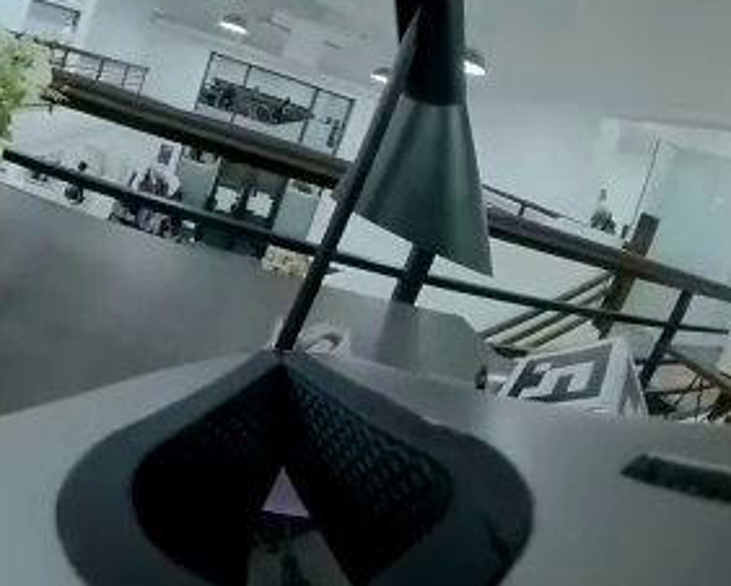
[request] Which one is closer to the lens, the lamp near (434, 112) or the spot at (286, 89), in this image?
[reply] lamp near (434, 112)
[request] Along the viewing direction, how far away is the spot at (390, 123) (mm)? No need to be exact. Digits only.
[reply] 245
[request] The spot at (506, 226): less than 700 mm from camera? Write 1 for yes and 0 for no.
[reply] 0
[request] Which lies at the greater depth: the spot at (232, 343) or the spot at (190, 216)?
[reply] spot at (190, 216)
